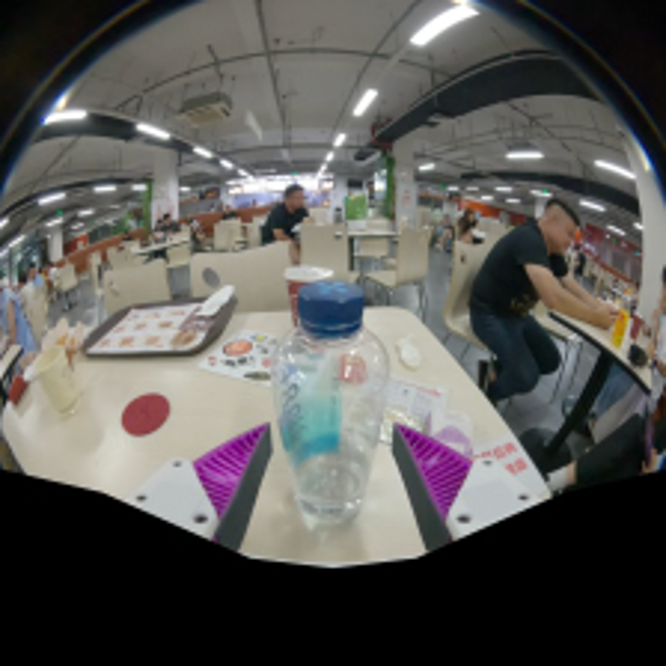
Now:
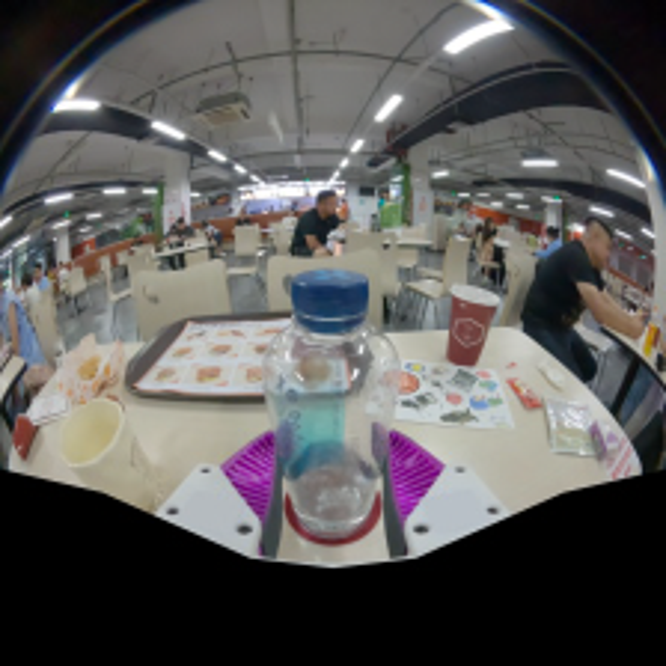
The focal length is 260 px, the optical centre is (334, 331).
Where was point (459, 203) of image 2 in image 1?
[448, 197]
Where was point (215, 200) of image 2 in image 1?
[204, 194]
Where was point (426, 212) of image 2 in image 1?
[410, 205]
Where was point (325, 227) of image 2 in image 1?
[292, 221]
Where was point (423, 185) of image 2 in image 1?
[408, 179]
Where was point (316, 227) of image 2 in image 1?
[285, 221]
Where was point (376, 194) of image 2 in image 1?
[364, 187]
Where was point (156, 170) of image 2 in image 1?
[145, 167]
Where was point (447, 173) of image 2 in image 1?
[434, 167]
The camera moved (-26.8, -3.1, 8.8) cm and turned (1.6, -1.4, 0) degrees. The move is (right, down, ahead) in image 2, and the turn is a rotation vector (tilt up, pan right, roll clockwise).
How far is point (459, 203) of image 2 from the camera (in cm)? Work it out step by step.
Same point in image 1: (448, 197)
Lens distortion: too large to triangulate
Depth: about 639.5 cm
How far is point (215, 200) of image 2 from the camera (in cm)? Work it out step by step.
Same point in image 1: (204, 194)
Lens distortion: too large to triangulate
Depth: about 656.2 cm
